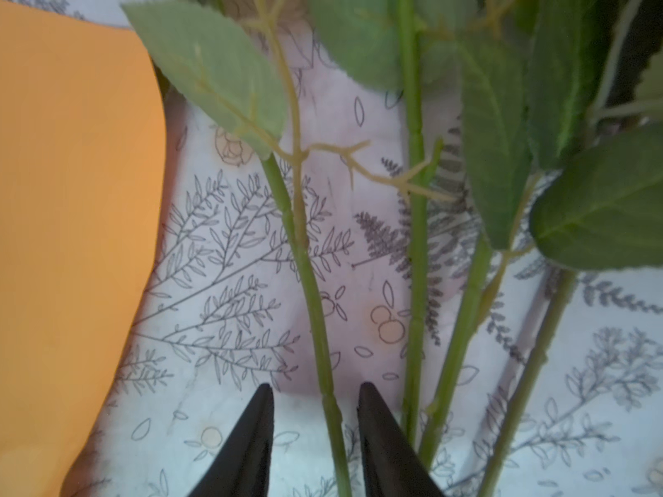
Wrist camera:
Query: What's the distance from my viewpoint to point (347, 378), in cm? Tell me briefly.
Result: Point (347, 378) sits 10.1 centimetres from the camera.
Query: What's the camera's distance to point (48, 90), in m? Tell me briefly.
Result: The estimated depth of point (48, 90) from the camera is 0.099 metres.
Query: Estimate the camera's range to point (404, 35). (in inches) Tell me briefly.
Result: The camera sees point (404, 35) at a depth of 3.3 inches.
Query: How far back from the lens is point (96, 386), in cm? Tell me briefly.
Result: From where the picture was taken, point (96, 386) is about 9.9 centimetres away.
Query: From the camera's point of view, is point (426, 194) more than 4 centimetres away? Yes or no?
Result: Yes
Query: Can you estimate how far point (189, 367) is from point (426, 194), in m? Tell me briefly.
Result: The distance separating point (426, 194) and point (189, 367) is roughly 0.105 metres.
